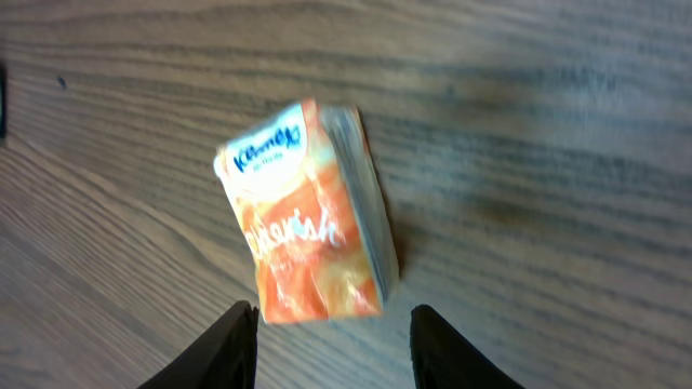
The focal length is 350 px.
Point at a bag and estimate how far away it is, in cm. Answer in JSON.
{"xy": [294, 169], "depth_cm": 11.7}
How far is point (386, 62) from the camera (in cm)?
13.2
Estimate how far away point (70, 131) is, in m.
0.20
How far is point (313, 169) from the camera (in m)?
0.12
